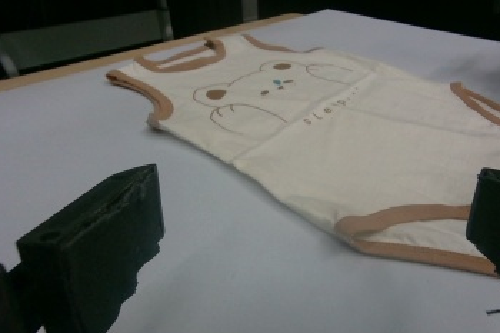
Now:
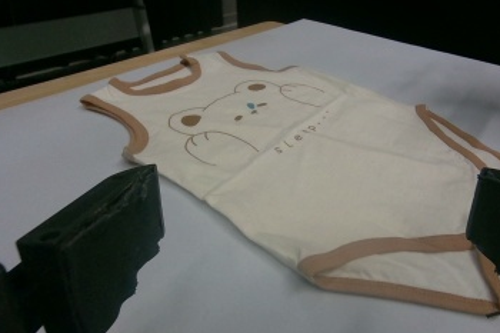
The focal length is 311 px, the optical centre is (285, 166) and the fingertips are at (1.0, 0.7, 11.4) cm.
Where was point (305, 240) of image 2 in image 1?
[340, 203]
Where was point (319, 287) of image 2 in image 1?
[359, 251]
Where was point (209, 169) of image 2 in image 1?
[236, 137]
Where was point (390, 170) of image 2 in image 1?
[428, 142]
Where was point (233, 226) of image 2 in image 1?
[263, 189]
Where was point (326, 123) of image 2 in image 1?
[356, 98]
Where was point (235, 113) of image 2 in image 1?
[260, 89]
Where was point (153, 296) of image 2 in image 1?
[180, 262]
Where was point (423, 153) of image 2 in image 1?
[463, 127]
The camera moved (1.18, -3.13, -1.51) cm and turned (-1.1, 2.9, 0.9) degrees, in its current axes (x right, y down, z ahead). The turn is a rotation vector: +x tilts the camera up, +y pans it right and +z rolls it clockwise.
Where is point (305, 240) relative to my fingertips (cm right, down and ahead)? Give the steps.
Same point in image 1: (340, 203)
Lens distortion: small
With the camera's turn undone = (340, 203) rotated by (1.1, -2.9, -0.9) degrees = (324, 196)
Disparity in y = 196 - 240 = -44 px
Pixels from centre = 196 - 166 = 30 px
Depth = (focal length * move down - pixels from centre * move ahead) / disparity = (311 * (-3.13) - 30 * (-1.51)) / (-44) = (-973.43 - (-45.3)) / (-44) = -928.13 / (-44) = 21.1 cm
Right of the camera = (x - centre x) * depth / focal length = (305 - 285) * 21.1 / 311 = 1.4 cm
Down from the camera = (y - centre y) * depth / focal length = (240 - 166) * 21.1 / 311 = 5.0 cm
From the fingertips = (right, down, depth) - fingertips = (1.4, 5.0, 21.1) - (1.0, 0.7, 11.4) = (0.4, 4.3, 9.7) cm
Between the fingers? no
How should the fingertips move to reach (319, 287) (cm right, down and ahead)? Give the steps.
Same point in image 1: (359, 251)
Lens distortion: small
With the camera's turn undone = (359, 251) rotated by (1.1, -2.9, -0.9) degrees = (343, 243)
Disparity in y = 243 - 287 = -44 px
Pixels from centre = 243 - 166 = 77 px
Depth = (focal length * move down - pixels from centre * move ahead) / disparity = (311 * (-3.13) - 77 * (-1.51)) / (-44) = (-973.43 - (-116.27)) / (-44) = -857.16 / (-44) = 19.5 cm
Right of the camera = (x - centre x) * depth / focal length = (319 - 285) * 19.5 / 311 = 2.1 cm
Down from the camera = (y - centre y) * depth / focal length = (287 - 166) * 19.5 / 311 = 7.6 cm
From the fingertips = (right, down, depth) - fingertips = (2.1, 7.6, 19.5) - (1.0, 0.7, 11.4) = (1.1, 6.9, 8.1) cm
Between the fingers? no
